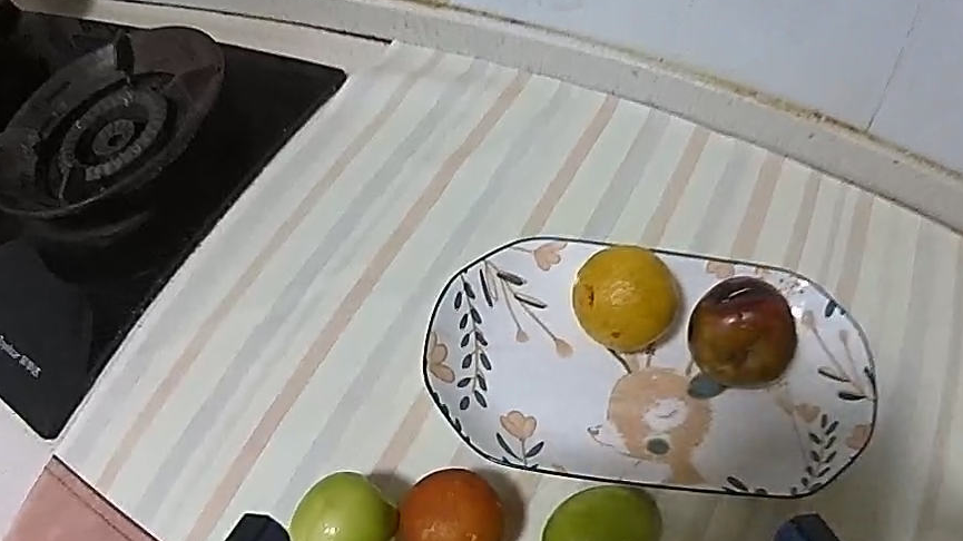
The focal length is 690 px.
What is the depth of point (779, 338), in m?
0.37
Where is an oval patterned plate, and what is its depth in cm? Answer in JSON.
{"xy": [538, 396], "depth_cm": 41.2}
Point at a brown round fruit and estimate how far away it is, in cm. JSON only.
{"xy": [452, 517], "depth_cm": 33.2}
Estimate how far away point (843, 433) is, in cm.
38.4
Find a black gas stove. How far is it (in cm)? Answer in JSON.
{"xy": [31, 205], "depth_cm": 47.1}
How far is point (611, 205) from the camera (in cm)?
49.9
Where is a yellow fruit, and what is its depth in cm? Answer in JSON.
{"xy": [625, 295], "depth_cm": 38.2}
